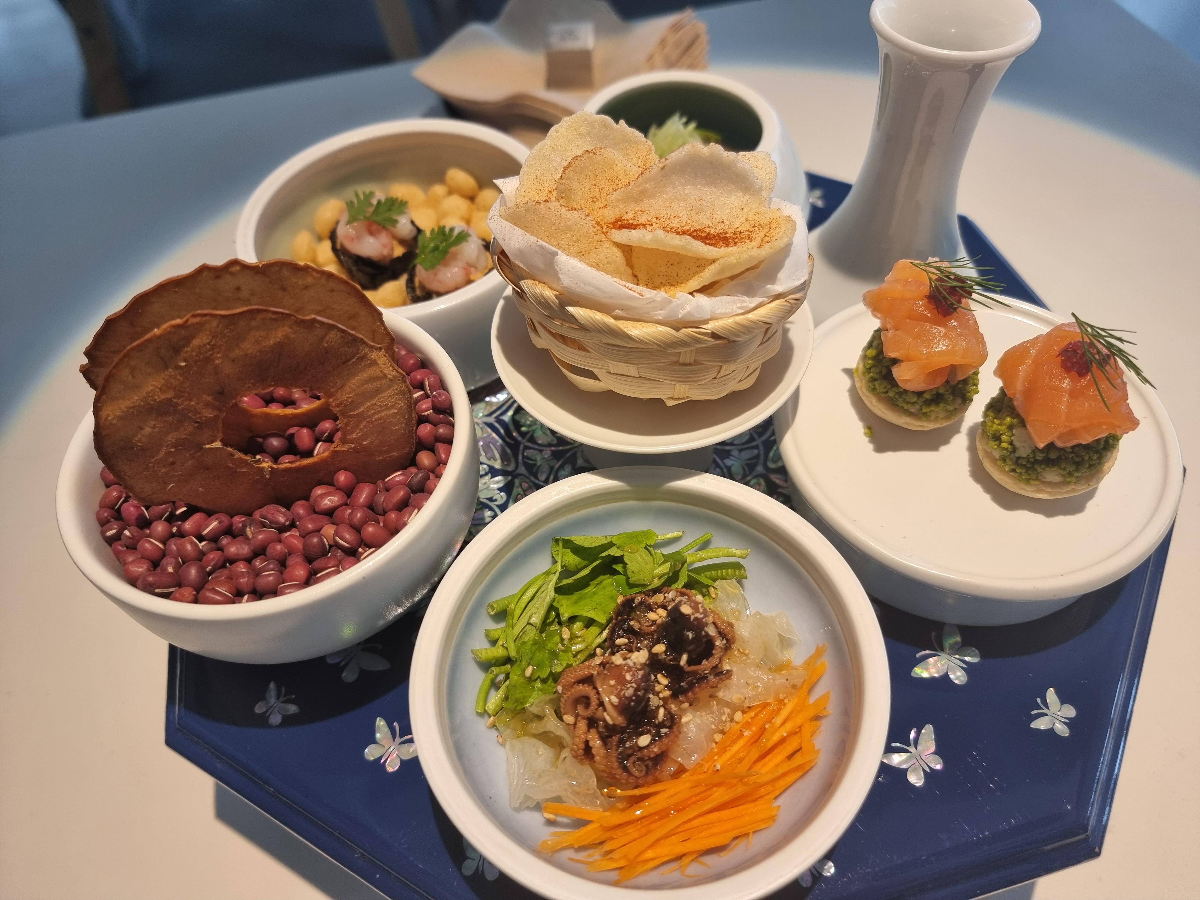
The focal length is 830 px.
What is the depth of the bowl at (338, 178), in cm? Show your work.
Edges: (237, 255), (526, 150)
Physical span ≈ 10.7 cm
Span in the image = √((526 − 237)² + (255 − 150)²) = 307 px
Depth = focal length × physical span / span in the image = 830 × 10.7 / 307 = 28.9 cm
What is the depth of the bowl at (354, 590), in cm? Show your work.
Edges: (66, 550), (469, 410)
Physical span ≈ 12.0 cm
Span in the image = √((469 − 66)² + (550 − 410)²) = 427 px
Depth = focal length × physical span / span in the image = 830 × 12.0 / 427 = 23.3 cm
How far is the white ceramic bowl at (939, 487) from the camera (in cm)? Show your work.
Edges: (781, 454), (1181, 454)
Physical span ≈ 11.5 cm
Span in the image = 1181 − 781 = 400 px
Depth = focal length × physical span / span in the image = 830 × 11.5 / 400 = 23.9 cm
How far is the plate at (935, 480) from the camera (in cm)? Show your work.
Edges: (783, 460), (1182, 460)
Physical span ≈ 11.5 cm
Span in the image = 1182 − 783 = 399 px
Depth = focal length × physical span / span in the image = 830 × 11.5 / 399 = 23.9 cm
